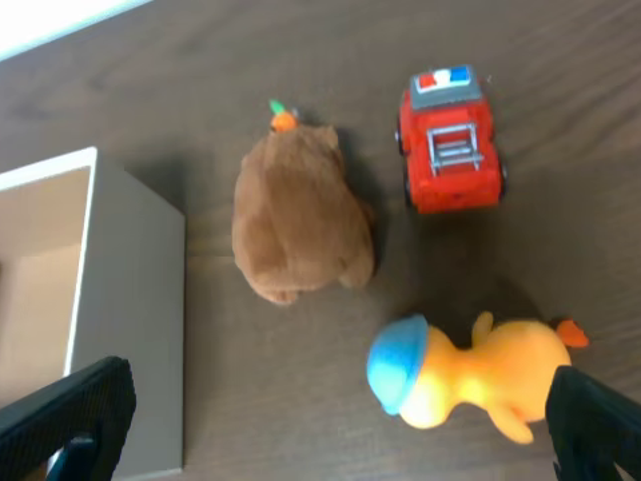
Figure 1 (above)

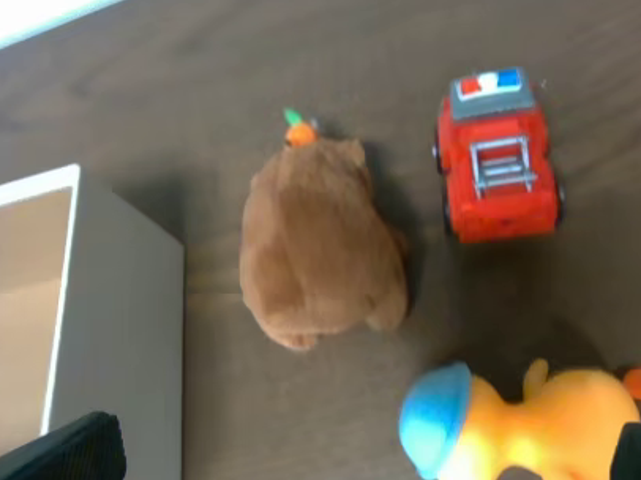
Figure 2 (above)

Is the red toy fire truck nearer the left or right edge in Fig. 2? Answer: right
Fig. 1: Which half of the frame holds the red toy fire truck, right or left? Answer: right
